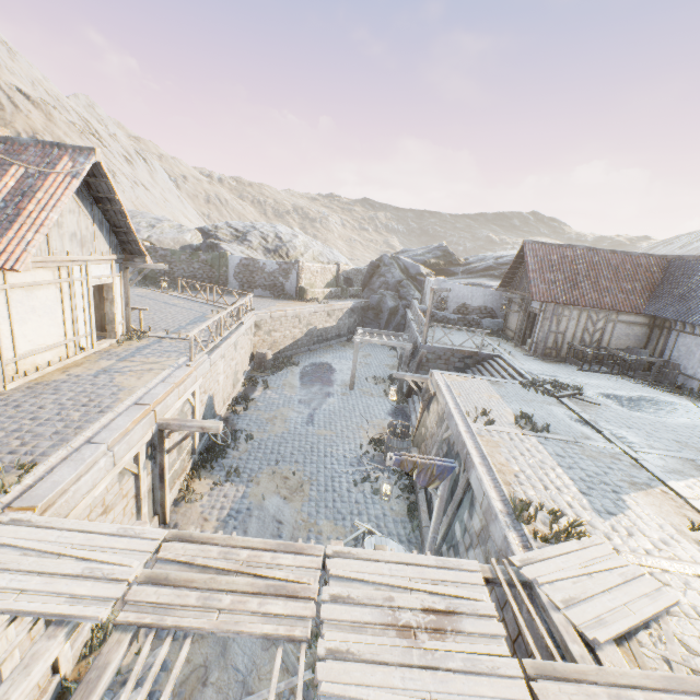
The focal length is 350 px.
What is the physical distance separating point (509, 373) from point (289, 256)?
1036 inches

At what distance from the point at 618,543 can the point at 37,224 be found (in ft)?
43.6

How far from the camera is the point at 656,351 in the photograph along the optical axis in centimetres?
1736

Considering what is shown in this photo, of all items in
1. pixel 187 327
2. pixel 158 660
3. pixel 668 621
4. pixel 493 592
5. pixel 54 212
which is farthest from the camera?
pixel 187 327

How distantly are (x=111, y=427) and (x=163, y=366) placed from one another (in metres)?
4.20

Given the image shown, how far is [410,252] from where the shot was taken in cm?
4184

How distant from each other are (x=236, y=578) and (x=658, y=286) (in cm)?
2314

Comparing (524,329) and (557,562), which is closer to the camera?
(557,562)

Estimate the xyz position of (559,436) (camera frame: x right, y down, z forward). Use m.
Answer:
(5.66, 2.35, 9.45)

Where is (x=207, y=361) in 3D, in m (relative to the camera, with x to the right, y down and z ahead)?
(-4.94, 0.40, 12.10)

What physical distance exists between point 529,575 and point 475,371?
1406 centimetres

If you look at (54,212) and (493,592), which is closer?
(493,592)

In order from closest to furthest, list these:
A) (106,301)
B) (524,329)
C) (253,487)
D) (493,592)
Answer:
(493,592) < (253,487) < (106,301) < (524,329)

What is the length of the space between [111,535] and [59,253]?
8740 mm

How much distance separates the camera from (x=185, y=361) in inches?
464

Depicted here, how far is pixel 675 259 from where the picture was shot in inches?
739

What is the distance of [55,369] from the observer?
32.6 ft

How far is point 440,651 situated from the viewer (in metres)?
3.58

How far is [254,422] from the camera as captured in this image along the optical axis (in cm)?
1503

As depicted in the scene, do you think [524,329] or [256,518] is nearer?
[256,518]

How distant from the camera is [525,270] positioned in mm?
20797

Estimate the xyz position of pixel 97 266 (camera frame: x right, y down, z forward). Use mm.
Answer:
(-8306, -2757, 11531)

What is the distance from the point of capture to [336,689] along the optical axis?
3158 mm
